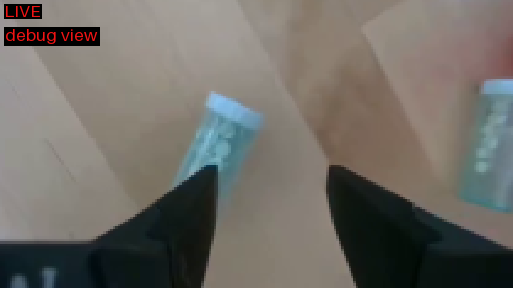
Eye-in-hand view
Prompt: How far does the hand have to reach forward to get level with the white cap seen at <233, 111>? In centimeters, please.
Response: 2.3 centimeters

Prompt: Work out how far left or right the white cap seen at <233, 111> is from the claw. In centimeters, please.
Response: left 1.6 centimeters

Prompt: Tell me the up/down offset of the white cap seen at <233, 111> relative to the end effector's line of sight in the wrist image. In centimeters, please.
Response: up 1.8 centimeters

